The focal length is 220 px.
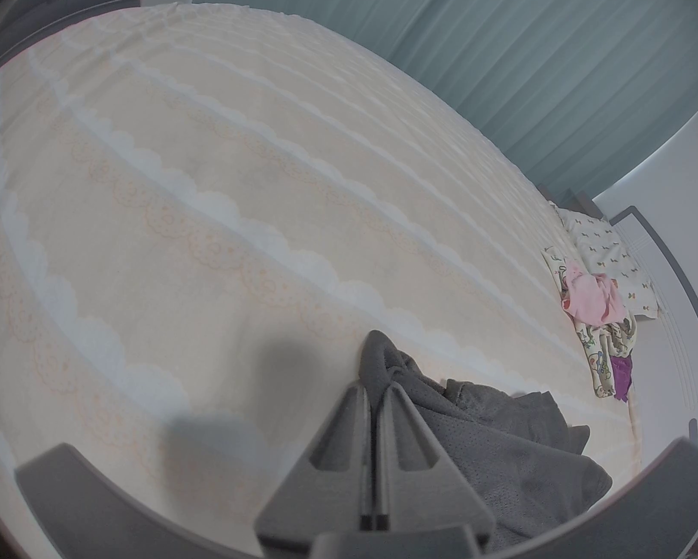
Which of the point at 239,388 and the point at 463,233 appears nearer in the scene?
the point at 239,388

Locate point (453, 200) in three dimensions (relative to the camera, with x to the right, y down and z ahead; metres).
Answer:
(0.116, -0.088, 0.223)

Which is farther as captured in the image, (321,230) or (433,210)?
(433,210)

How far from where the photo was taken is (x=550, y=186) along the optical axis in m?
1.10

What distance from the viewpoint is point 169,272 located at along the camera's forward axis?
0.08 metres

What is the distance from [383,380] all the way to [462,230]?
17.4 cm

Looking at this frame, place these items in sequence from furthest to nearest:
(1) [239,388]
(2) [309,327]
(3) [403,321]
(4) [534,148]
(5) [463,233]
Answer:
1. (4) [534,148]
2. (5) [463,233]
3. (3) [403,321]
4. (2) [309,327]
5. (1) [239,388]

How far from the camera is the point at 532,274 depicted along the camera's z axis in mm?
251

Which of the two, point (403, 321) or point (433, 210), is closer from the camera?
point (403, 321)

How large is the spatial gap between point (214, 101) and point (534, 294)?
0.39 metres

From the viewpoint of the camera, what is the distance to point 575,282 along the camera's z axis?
0.917 ft

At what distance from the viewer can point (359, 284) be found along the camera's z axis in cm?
11.8

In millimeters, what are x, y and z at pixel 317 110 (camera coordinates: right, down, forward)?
(-34, -165, 185)

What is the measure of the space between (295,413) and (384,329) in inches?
2.29

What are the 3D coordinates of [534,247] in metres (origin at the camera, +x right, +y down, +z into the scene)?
(0.326, -0.054, 0.313)

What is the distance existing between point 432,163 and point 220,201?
0.817ft

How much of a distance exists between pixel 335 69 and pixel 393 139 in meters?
0.21

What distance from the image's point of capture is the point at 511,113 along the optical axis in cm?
88.2

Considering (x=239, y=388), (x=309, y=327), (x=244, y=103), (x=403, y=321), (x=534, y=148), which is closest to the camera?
(x=239, y=388)

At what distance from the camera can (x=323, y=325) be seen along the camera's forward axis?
3.93 inches

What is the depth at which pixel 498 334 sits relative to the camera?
15.3 centimetres

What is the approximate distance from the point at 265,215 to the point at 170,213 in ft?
0.15

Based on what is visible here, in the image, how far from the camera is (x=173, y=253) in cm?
8.2
